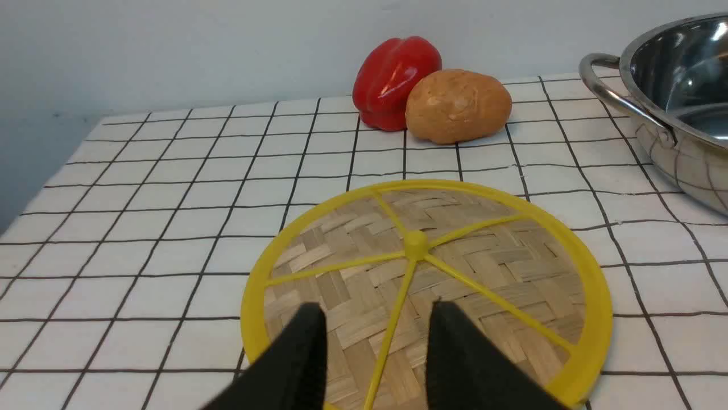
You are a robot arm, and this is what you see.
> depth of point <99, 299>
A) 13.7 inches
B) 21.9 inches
A
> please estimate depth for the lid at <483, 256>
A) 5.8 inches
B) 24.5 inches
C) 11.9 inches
C
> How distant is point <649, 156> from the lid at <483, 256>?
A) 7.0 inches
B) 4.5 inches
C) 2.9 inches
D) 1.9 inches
A
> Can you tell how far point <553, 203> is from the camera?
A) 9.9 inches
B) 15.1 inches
B
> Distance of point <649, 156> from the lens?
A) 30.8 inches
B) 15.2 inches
B
